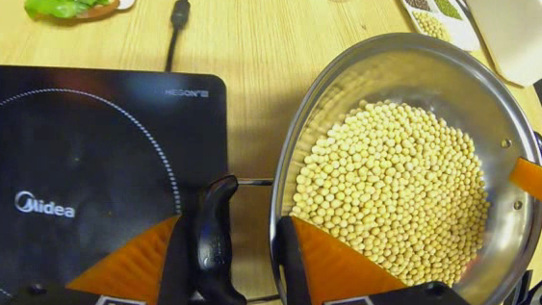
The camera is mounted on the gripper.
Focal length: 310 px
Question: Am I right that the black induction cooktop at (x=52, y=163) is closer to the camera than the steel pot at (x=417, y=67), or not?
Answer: yes

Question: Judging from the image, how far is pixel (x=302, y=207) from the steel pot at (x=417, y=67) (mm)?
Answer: 160

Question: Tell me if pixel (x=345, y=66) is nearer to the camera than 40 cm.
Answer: yes

